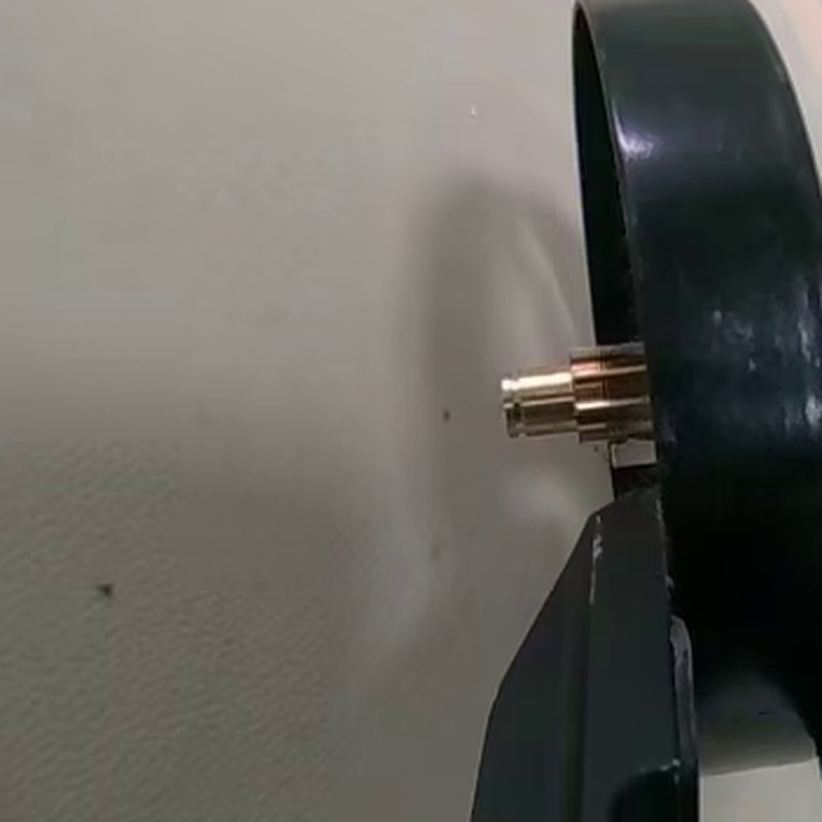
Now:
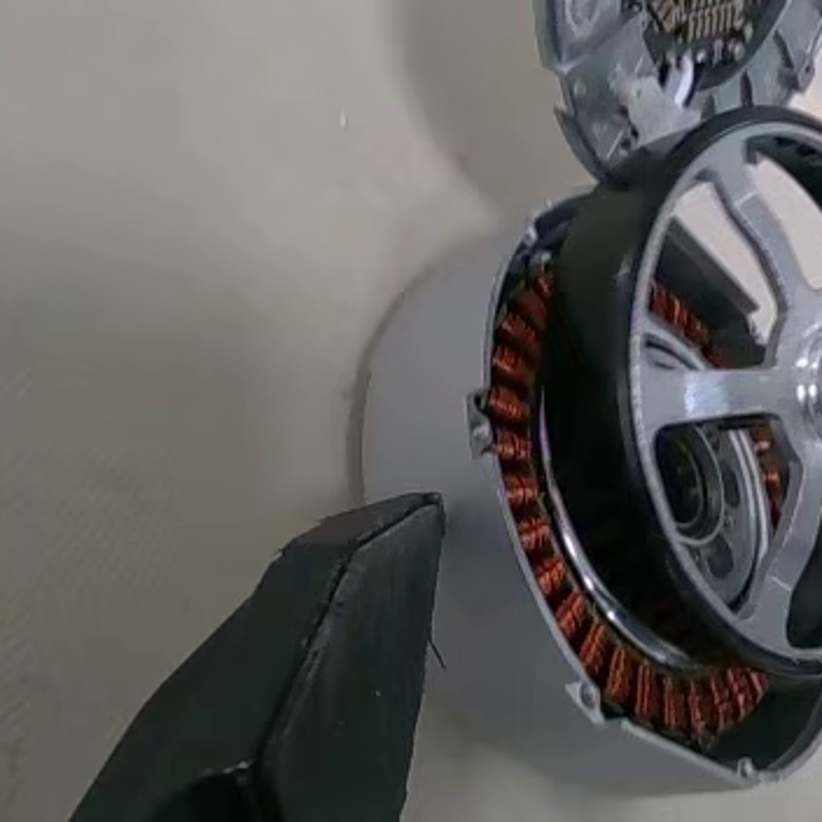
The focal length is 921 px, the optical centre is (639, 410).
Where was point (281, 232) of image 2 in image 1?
hidden
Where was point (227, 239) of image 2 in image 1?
hidden
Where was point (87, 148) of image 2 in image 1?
hidden
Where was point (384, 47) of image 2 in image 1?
hidden
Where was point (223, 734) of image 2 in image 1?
on the gripper
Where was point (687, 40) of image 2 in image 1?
out of view
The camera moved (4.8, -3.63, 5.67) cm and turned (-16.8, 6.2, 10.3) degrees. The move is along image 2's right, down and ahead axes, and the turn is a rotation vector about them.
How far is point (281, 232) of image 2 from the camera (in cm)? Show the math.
Match in image 1: hidden, so can't triangulate
Depth ≈ 12.4 cm
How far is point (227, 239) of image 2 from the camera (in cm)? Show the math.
Match in image 1: hidden, so can't triangulate
Depth ≈ 11.7 cm
